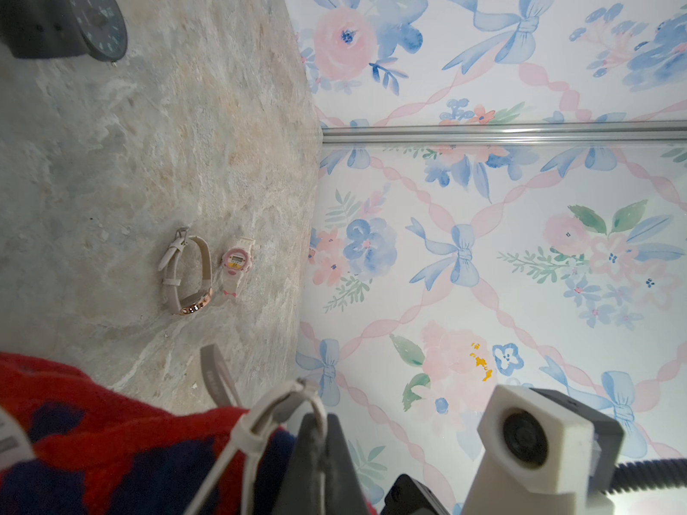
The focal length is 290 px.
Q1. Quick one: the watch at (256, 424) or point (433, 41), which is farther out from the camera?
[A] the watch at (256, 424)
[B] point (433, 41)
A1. B

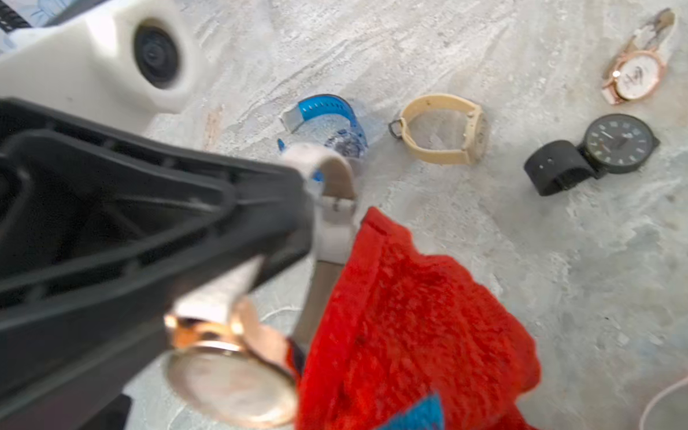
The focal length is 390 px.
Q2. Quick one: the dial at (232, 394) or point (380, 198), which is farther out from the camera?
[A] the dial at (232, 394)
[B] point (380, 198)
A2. B

